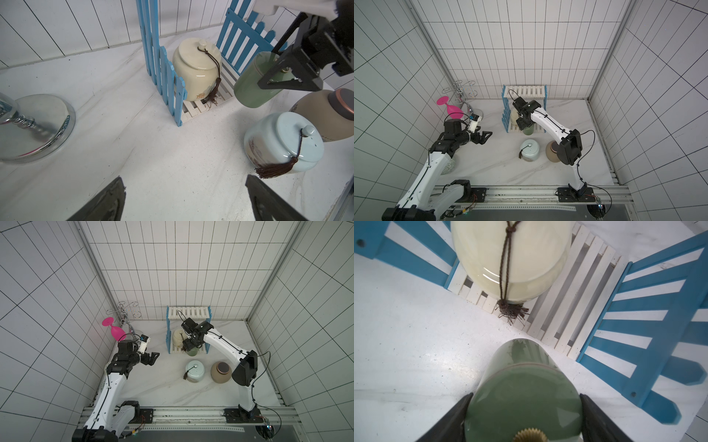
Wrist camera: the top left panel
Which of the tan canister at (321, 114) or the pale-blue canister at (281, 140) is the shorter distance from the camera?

the pale-blue canister

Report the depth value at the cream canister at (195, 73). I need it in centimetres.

roughly 26.4 cm

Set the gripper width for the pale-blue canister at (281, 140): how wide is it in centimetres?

roughly 9.6 cm

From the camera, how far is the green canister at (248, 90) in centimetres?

roughly 25.0 cm

